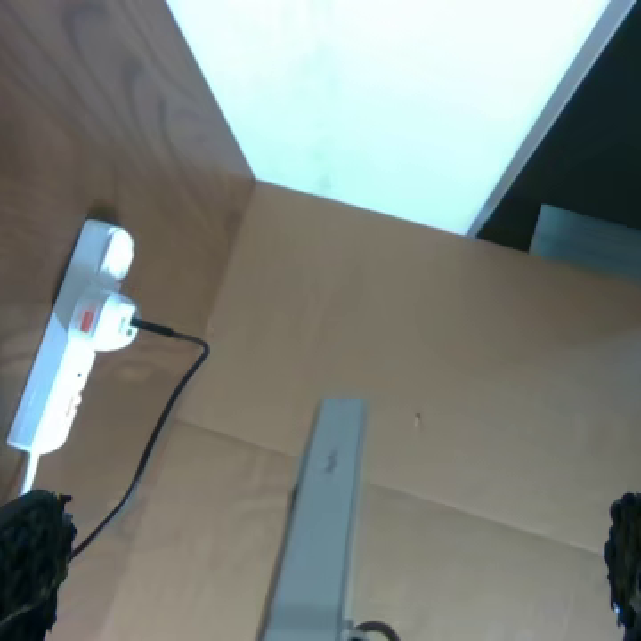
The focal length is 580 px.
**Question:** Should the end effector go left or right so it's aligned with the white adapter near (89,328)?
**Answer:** left

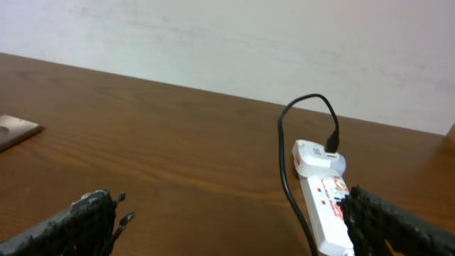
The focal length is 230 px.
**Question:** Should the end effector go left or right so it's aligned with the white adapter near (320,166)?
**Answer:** right

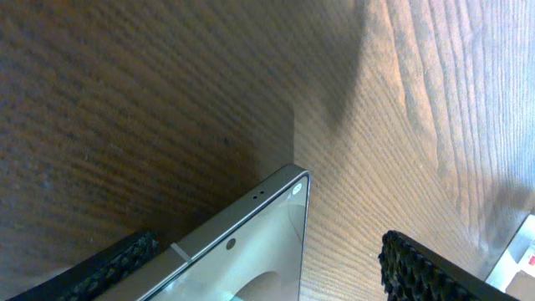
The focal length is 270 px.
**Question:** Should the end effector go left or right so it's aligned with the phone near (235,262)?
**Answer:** left

